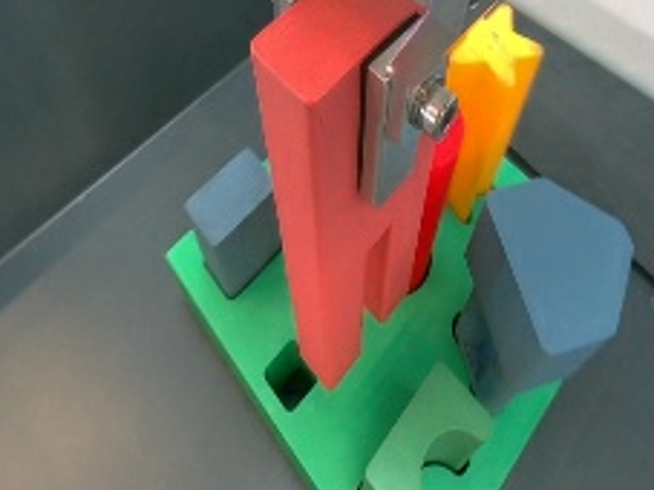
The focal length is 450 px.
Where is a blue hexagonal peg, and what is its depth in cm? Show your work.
Position in the image: (560, 278)
Endpoints: (475, 284), (617, 319)
Size in the image = sqrt((617 - 475)^2 + (319 - 284)^2) = 146 px
Physical size: about 6.3 cm
Depth = focal length * physical size / size in the image = 450 * 6.3 / 146 = 19.4 cm
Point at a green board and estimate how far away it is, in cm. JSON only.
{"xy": [252, 315], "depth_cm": 29.5}
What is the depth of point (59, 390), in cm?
32.3
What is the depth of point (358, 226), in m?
0.162
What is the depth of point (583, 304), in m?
0.189
